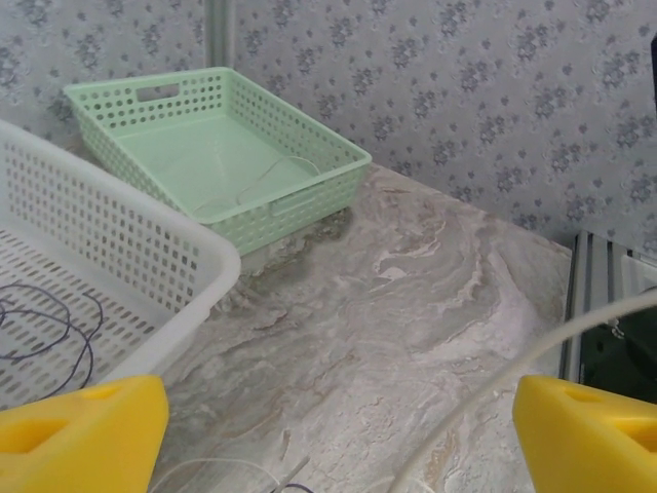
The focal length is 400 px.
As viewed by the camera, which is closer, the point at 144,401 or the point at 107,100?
the point at 144,401

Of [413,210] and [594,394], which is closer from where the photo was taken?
[594,394]

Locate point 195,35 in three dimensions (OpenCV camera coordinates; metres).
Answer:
(-0.255, -0.391, 0.738)

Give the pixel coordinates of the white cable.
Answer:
(534, 354)

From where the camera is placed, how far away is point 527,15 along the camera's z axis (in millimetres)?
537

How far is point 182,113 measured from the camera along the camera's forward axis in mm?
646

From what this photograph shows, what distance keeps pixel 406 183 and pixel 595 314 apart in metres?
0.32

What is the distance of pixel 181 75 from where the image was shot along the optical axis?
61.6 centimetres

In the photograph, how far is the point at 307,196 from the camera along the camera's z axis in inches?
18.52

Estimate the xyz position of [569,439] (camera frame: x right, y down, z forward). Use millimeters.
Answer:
(43, 35, 73)

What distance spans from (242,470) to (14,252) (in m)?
0.32

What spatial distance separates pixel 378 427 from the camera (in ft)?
1.12

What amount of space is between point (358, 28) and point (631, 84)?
1.311ft

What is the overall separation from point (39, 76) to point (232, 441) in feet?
1.78

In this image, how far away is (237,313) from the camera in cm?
40.2

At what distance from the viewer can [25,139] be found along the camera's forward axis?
377mm

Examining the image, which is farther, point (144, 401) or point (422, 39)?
point (422, 39)

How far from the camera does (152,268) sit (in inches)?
14.18
